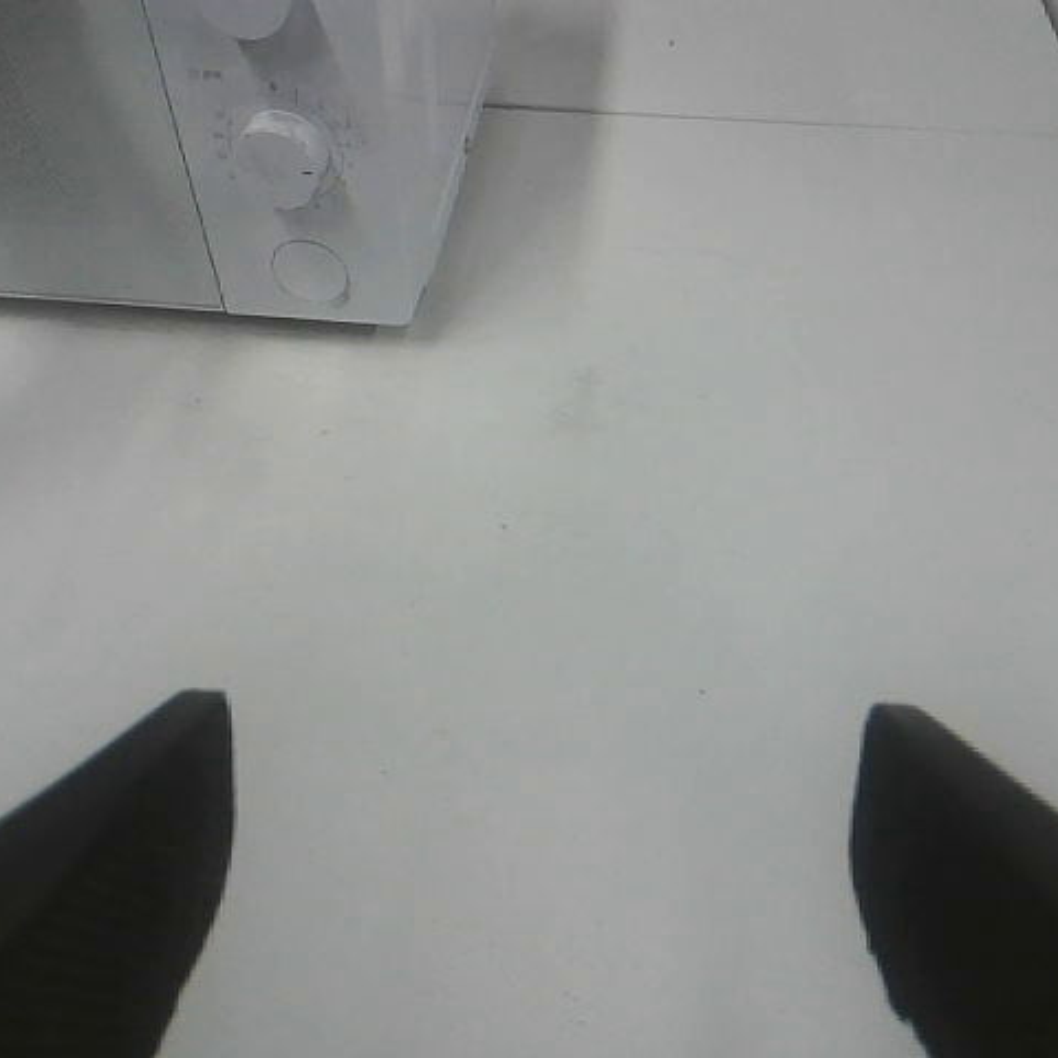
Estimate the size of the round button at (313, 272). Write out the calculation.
Physical size ≈ 3.4 cm
Opposite edges: (274, 272), (347, 272)
Size in the image = 347 - 274 = 73 px
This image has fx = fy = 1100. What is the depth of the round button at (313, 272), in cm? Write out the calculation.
Distance = focal length * physical size / size in the image = 1100 * 3.4 / 73 = 51.2 cm
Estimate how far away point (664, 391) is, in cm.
51.8
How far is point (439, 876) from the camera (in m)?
0.36
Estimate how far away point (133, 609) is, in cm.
43.1
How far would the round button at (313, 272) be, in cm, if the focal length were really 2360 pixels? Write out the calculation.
Distance = focal length * physical size / size in the image = 2360 * 3.4 / 73 = 109.9 cm
